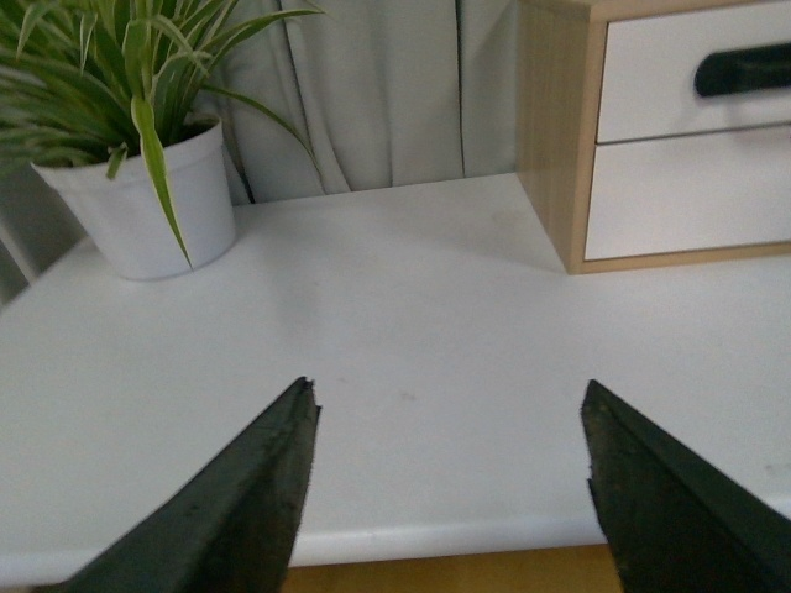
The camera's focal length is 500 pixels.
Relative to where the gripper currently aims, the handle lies 22.1 centimeters to the right and 4.3 centimeters up.
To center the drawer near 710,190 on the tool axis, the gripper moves 23.5 centimeters to the right and 4.4 centimeters down.
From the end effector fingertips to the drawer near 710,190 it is 37.9 centimeters.
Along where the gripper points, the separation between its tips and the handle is 26.5 centimeters.
